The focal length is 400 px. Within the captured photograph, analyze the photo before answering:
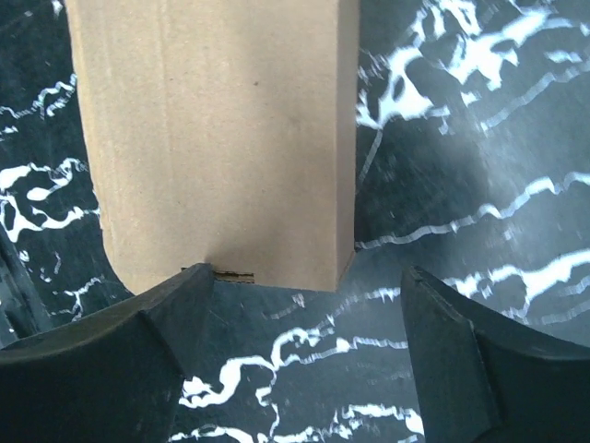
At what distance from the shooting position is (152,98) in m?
0.138

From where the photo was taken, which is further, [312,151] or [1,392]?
[312,151]

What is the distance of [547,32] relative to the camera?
0.146 metres

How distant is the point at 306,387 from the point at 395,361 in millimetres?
52

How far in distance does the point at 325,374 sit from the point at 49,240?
0.177 meters

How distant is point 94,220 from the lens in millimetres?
230

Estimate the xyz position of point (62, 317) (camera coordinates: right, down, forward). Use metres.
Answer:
(-0.143, 0.059, 0.255)

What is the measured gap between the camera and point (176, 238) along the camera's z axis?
0.489 feet

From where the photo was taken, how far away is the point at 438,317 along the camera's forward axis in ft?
0.319

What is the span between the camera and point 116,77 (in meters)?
0.139

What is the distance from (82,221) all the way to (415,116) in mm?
188

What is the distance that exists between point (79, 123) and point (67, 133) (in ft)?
0.033

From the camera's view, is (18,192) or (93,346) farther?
(18,192)

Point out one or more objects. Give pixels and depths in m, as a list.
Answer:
- cardboard (211, 138): 0.136 m

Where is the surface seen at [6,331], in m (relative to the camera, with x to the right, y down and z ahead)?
(-0.191, 0.073, 0.278)

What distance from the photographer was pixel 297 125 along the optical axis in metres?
0.127

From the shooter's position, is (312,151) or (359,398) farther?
(359,398)

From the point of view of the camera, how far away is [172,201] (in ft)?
0.477
